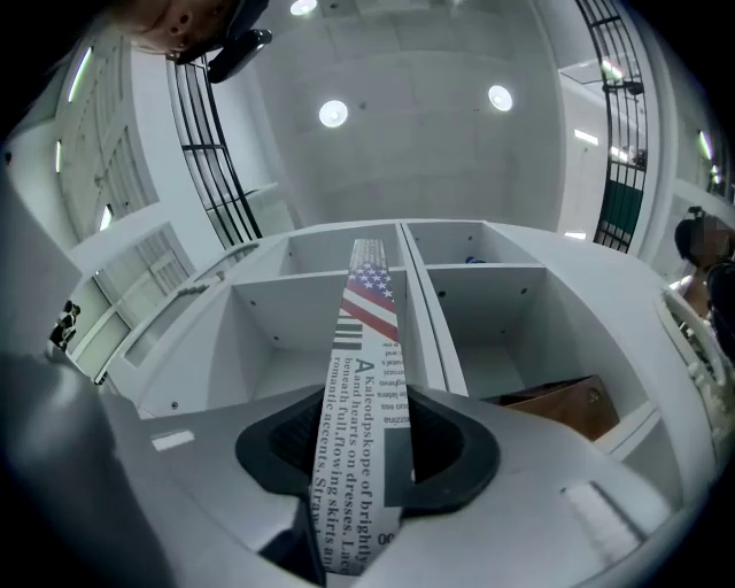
How far apart are point 370,323 and point 311,332 in real space, point to point (cm)? Answer: 34.6
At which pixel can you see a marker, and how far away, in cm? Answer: Not visible.
